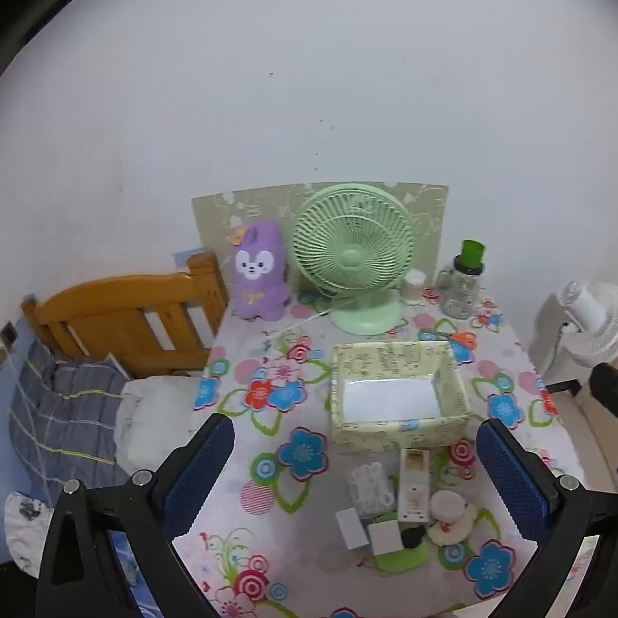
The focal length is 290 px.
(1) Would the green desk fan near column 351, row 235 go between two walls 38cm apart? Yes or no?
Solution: yes
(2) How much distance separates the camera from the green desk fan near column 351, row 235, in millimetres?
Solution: 437mm
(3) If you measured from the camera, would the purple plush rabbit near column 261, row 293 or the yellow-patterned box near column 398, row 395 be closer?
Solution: the yellow-patterned box
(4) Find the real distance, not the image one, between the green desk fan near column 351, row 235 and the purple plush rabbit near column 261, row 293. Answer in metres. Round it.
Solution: 0.28m
